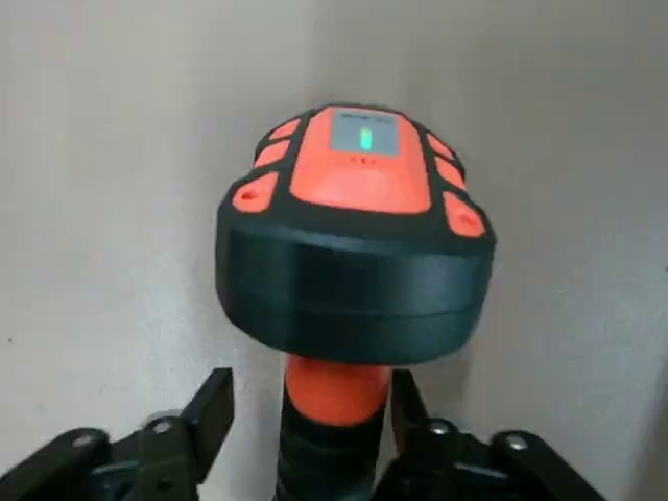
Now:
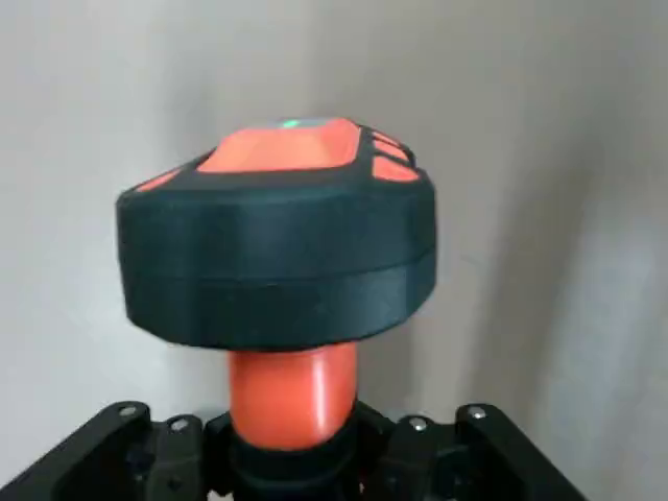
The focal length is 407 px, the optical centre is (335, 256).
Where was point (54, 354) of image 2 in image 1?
[94, 348]
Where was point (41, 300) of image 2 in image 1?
[81, 279]
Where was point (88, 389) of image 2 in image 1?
[131, 394]
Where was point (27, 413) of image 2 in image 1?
[60, 418]
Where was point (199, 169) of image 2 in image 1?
on the gripper
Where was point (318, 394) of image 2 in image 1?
moved
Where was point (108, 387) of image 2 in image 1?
[155, 393]
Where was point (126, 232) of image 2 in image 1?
on the gripper
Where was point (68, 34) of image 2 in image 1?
out of view
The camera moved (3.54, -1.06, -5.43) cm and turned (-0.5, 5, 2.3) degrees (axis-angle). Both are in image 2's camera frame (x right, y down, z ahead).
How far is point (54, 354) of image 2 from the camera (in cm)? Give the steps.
Match in image 1: (94, 348)
Lens distortion: small
With the camera's turn undone = (94, 348) rotated by (0.5, -5, -2.3) degrees = (48, 360)
Shift in x = 48 − 54 = -6 px, too small to triangulate
Depth ≈ 23.1 cm
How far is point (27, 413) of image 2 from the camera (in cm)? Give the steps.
Match in image 1: (60, 418)
Lens distortion: small
With the camera's turn undone = (60, 418) rotated by (0.5, -5, -2.3) degrees = (13, 437)
Shift in y = 437 − 413 = 24 px
Pixels from centre = 437 − 256 = 181 px
Depth = (focal length × move down − pixels from centre × move ahead) ÷ shift = (407 × (-1.06) − 181 × (-5.43)) ÷ 24 = (-431.42 − (-982.83)) ÷ 24 = 551.41 ÷ 24 = 23.0 cm
